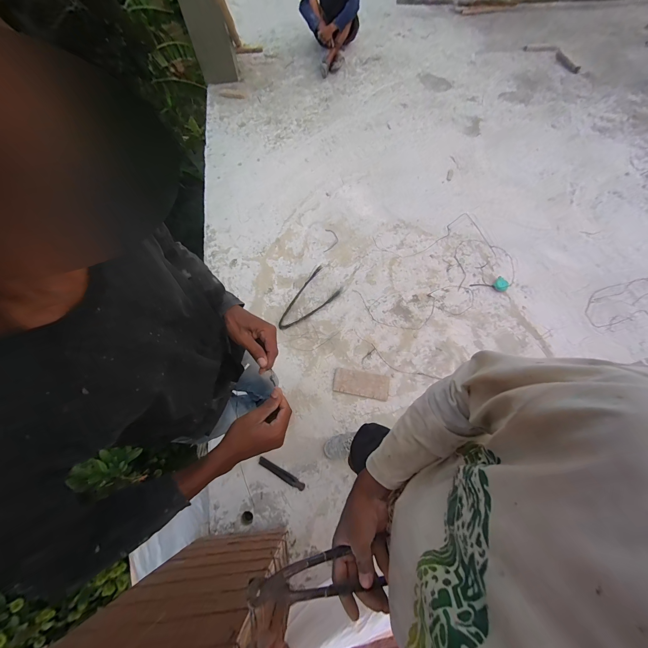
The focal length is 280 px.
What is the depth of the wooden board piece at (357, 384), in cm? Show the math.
Edge pixels: (333, 377), (389, 389)
Real span ≈ 30.9 cm
Span in the image = √((389 − 333)² + (389 − 377)²) = 57 px
Distance from the camera = focal length × real span / span in the image = 280 × 30.9 / 57 = 151.8 cm
